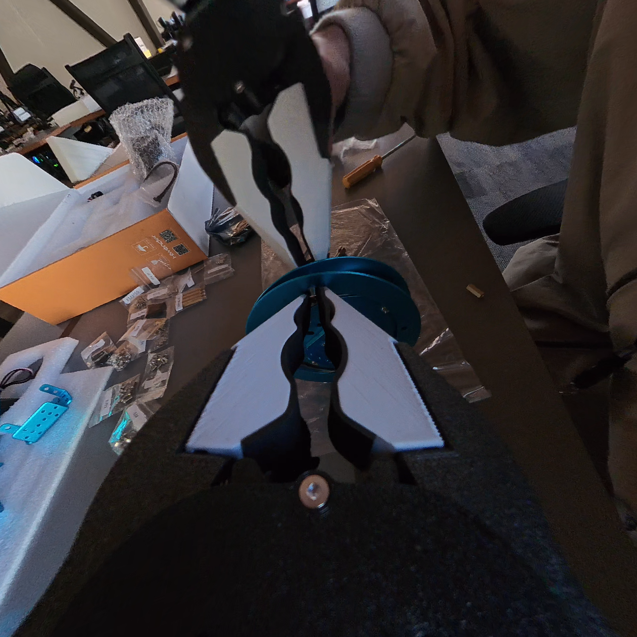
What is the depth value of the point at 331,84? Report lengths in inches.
approximately 7.2 inches
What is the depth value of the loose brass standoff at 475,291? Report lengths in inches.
approximately 9.5 inches
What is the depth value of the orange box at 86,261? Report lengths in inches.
approximately 14.4 inches
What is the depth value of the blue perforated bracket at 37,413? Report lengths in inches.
approximately 11.3 inches
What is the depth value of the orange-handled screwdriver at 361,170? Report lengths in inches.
approximately 15.7 inches
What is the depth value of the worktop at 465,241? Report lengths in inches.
approximately 11.1 inches
